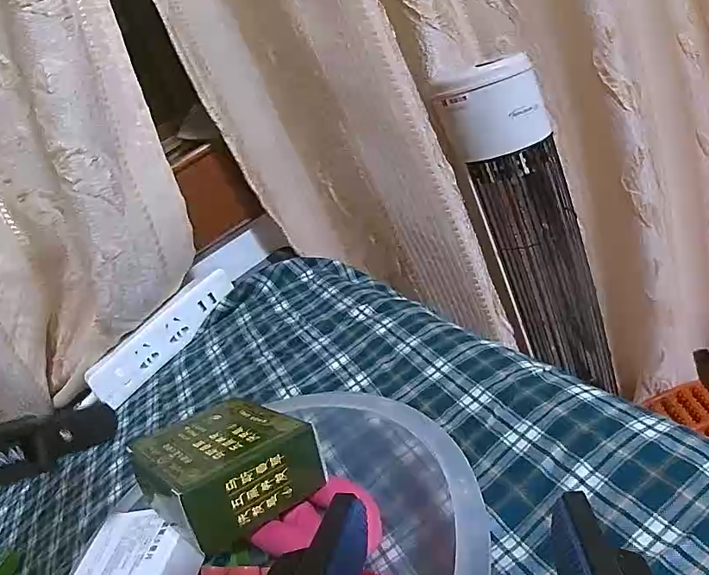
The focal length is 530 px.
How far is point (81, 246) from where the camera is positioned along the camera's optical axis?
0.46 meters

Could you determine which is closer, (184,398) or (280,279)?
(184,398)

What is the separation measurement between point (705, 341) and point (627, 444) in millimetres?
1069

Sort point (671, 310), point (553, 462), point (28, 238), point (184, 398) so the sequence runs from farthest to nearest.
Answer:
1. point (671, 310)
2. point (28, 238)
3. point (184, 398)
4. point (553, 462)

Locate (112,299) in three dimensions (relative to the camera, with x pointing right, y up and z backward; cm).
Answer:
(-23.4, -0.4, -47.4)

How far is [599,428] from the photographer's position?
0.19m

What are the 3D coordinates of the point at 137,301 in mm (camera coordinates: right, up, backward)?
(-217, -7, -499)

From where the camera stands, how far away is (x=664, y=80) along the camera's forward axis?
2.480 feet

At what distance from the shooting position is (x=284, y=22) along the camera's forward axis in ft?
1.67

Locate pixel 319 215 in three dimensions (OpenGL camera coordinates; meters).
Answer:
(-0.043, 0.087, -0.636)

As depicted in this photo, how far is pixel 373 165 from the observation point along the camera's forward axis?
1.819ft

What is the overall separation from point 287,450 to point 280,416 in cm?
2.0

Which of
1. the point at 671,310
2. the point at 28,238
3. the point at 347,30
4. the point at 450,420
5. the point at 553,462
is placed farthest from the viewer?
the point at 671,310

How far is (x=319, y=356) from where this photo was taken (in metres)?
0.36

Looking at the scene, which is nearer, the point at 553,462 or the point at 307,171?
the point at 553,462

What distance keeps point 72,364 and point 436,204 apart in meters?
0.45

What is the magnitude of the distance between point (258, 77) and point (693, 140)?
2.488 ft

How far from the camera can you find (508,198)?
0.58 m

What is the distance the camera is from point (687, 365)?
0.92m

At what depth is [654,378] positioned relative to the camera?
34.70 inches

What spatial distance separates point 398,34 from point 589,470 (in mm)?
560

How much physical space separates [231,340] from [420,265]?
0.24m

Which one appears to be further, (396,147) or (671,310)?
(671,310)
